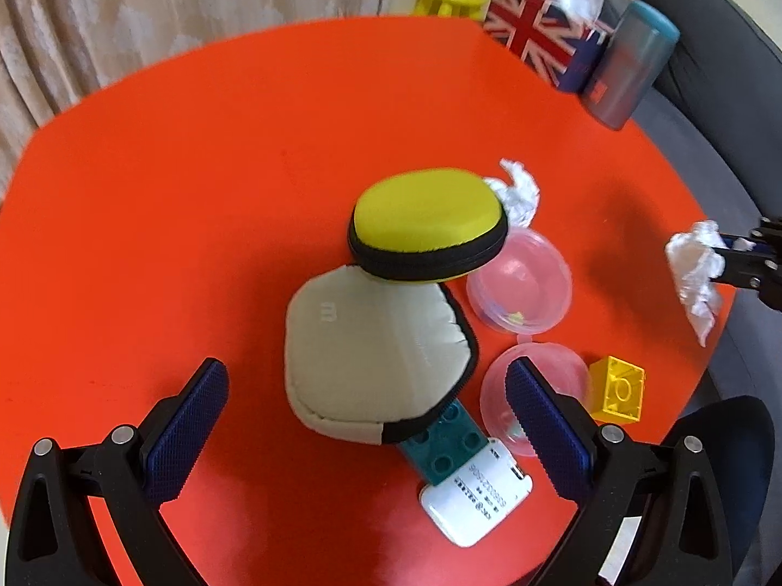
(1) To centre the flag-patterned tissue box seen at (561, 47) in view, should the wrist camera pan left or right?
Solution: right
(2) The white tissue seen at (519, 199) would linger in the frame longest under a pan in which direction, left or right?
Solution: right
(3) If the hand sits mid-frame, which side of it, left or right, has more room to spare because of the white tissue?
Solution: left
